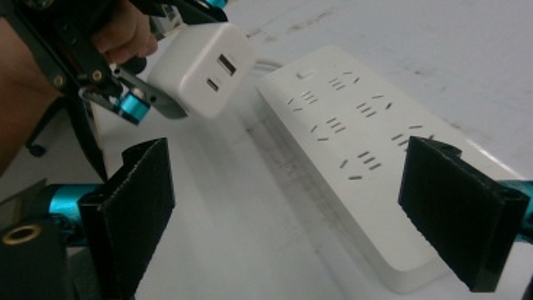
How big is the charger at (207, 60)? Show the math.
Physical size ≈ 5.1 cm
Edges: (178, 102), (234, 24)
Size in the image = √((234 - 178)² + (102 - 24)²) = 96 px
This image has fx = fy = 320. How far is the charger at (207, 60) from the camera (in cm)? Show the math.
Distance = focal length × physical size / size in the image = 320 × 5.1 / 96 = 17.0 cm
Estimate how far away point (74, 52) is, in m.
0.17
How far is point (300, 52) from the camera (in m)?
0.36
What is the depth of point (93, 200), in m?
0.07
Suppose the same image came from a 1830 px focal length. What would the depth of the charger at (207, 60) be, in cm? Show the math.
Distance = focal length × physical size / size in the image = 1830 × 5.1 / 96 = 97.2 cm
